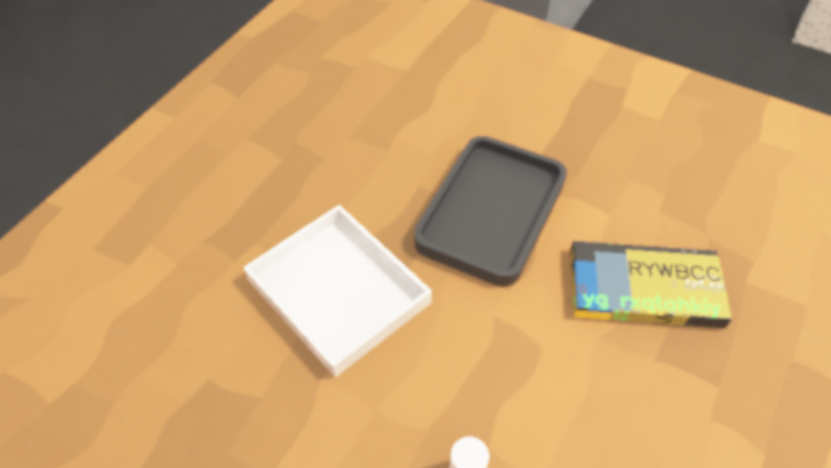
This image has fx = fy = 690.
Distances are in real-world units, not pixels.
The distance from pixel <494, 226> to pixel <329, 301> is 5.0 inches.
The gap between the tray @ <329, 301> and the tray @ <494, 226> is 0.8 inches.
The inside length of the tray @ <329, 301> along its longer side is 3.5 inches.
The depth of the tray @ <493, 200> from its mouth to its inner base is 0.3 inches.
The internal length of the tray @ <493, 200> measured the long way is 4.1 inches.
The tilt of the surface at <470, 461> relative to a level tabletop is 1°.
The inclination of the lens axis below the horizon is 53°.
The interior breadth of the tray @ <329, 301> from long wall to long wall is 2.9 inches.
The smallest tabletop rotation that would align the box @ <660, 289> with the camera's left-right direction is 5°.
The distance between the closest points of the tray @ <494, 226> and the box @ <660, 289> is 0.9 inches.
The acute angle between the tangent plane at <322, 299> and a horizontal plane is 0°.
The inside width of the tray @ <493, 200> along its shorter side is 2.7 inches.
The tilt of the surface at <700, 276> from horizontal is 0°.
